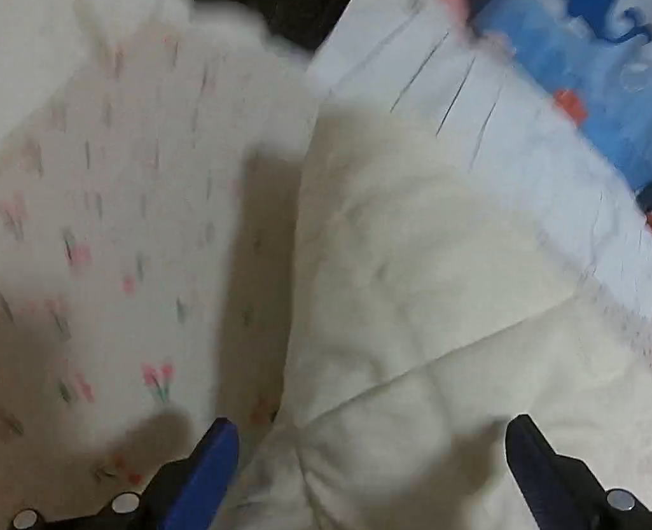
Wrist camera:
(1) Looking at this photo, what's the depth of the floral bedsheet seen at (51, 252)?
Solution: 12.1 centimetres
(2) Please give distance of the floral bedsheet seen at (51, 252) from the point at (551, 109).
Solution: 75.4 centimetres
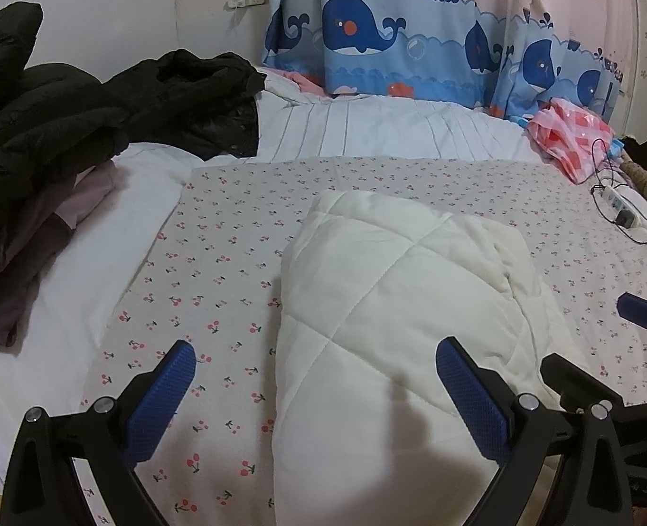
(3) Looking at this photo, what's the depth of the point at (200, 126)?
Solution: 58.7 centimetres
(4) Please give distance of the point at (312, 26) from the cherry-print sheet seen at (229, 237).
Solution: 87.8 centimetres
